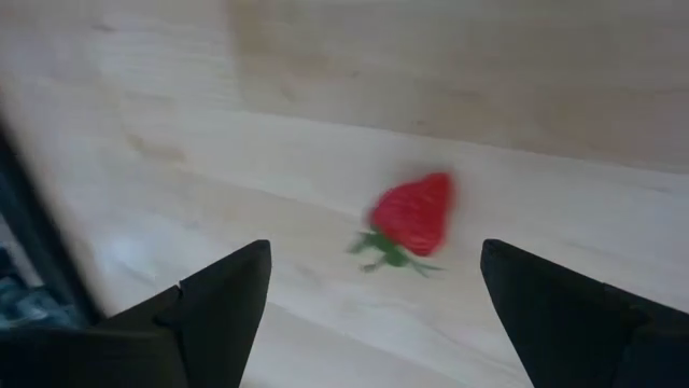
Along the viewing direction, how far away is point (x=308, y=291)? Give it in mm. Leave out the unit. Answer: 220
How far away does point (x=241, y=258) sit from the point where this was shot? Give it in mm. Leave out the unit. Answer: 90
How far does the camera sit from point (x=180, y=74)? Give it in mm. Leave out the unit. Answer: 184
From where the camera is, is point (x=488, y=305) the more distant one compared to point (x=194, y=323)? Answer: Yes.
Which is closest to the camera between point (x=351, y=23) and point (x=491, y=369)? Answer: point (x=351, y=23)
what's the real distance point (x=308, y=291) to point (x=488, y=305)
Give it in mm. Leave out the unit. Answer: 108
